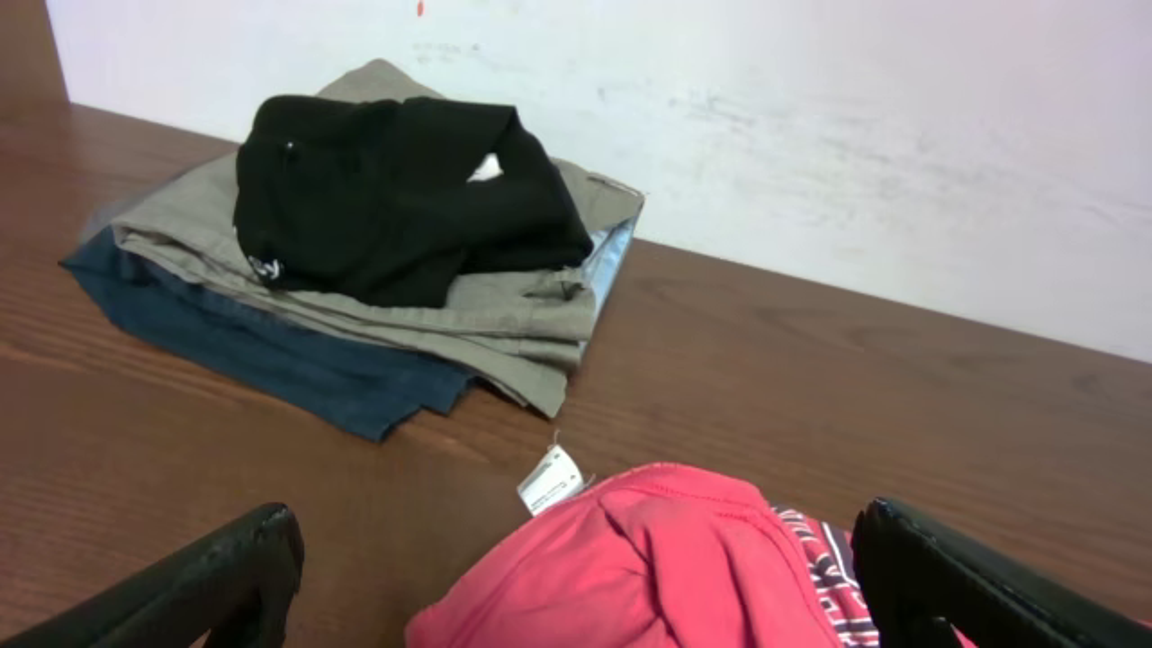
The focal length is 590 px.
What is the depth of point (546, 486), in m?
0.309
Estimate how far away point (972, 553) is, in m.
0.075
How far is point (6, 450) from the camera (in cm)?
25.9
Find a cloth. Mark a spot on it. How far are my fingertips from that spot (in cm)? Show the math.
Where the fingertips would meet: pixel (574, 532), depth ≈ 9.5 cm
Cloth: pixel (362, 386), depth ≈ 32.5 cm
Ahead = object depth - fingertip depth = 32.5 - 9.5 = 23.0 cm
Right of the fingertips ≈ -12.0 cm
Down from the fingertips ≈ 0.0 cm
Total distance = √(ahead² + right² + down²) = √(23.0² + (-12.0)² + 0.0²) = 25.9 cm
